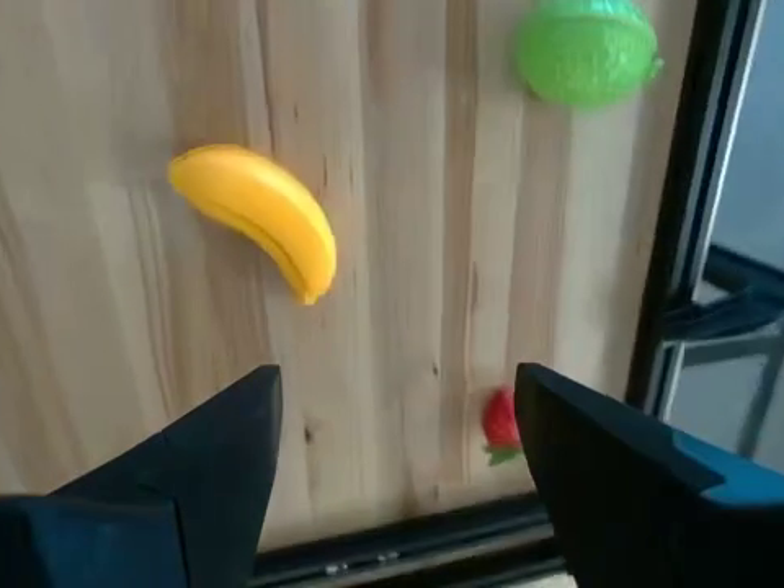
Using the gripper's own axes, the move from the fingertips to the banana at <258, 216> is 2.1 in to the left, 0.2 in up and 5.8 in forward.
